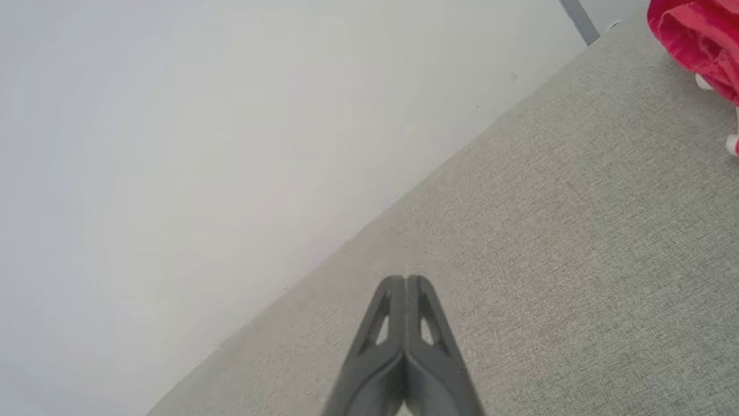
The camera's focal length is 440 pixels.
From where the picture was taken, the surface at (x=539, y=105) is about 0.371 m away.
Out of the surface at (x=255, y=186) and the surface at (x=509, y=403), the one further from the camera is the surface at (x=255, y=186).
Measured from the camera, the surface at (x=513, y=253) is 0.259 m away.
